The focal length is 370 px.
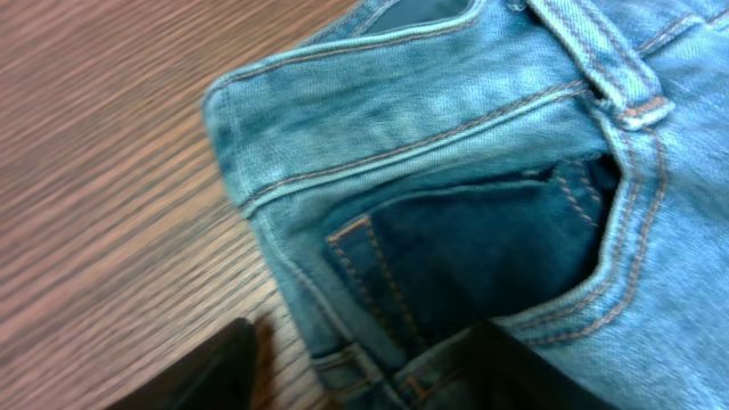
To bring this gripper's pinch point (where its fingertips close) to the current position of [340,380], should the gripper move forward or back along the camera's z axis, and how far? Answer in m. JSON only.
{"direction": "back", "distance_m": 0.033}

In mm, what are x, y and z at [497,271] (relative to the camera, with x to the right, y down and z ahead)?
(34, 17, 92)

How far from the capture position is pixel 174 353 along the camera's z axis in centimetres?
10.2

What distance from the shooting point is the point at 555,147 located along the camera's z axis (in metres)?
0.09

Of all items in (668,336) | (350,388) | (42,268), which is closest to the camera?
(350,388)

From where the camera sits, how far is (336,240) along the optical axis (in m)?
0.09

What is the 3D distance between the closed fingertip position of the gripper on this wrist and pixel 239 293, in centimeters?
3.8

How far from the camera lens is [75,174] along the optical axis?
0.382 feet

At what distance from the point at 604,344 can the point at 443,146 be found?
0.06m

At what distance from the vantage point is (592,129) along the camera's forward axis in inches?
3.43

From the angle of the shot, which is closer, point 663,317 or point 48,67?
point 663,317

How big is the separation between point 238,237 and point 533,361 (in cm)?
8.3

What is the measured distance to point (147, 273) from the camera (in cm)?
10.8

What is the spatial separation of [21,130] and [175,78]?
0.05 metres

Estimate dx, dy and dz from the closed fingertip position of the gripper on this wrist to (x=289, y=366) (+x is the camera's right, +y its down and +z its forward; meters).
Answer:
(-0.019, 0.010, 0.006)

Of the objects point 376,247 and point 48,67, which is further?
point 48,67

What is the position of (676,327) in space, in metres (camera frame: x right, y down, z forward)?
(0.072, 0.028, 0.083)

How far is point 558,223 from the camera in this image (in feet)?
0.30

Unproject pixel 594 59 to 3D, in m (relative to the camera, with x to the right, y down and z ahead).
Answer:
(0.054, -0.034, 0.085)

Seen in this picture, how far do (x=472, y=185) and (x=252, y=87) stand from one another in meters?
0.06

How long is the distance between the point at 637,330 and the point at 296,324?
0.273 ft

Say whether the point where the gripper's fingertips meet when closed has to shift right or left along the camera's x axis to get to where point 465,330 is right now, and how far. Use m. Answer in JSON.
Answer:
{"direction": "right", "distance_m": 0.025}

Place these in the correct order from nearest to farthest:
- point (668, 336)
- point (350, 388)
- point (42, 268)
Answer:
point (350, 388)
point (668, 336)
point (42, 268)

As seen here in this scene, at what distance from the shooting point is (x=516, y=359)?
68 mm

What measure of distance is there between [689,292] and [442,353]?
0.06 meters

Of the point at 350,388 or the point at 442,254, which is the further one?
the point at 442,254

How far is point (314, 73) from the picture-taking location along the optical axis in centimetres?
9.4
